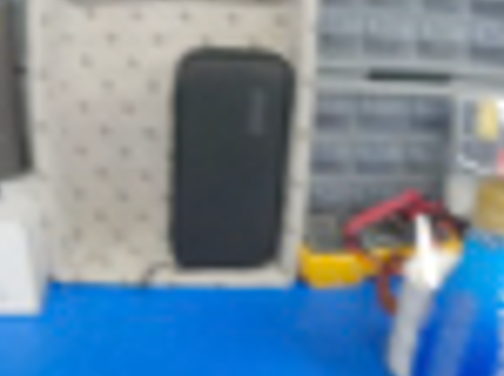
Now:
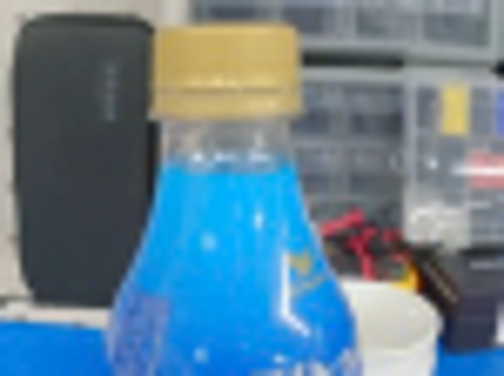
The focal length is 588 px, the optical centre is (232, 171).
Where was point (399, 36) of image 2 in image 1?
[448, 59]
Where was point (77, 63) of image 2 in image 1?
[232, 91]
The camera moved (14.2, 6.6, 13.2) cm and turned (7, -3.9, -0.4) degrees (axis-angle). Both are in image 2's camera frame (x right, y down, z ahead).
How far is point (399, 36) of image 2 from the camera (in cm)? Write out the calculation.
In image 1: (448, 59)
Lens distortion: too large to triangulate
Depth by eye ~ 47.3 cm
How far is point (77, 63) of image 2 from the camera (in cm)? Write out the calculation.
In image 1: (232, 91)
Lens distortion: too large to triangulate
Depth by eye ~ 38.8 cm
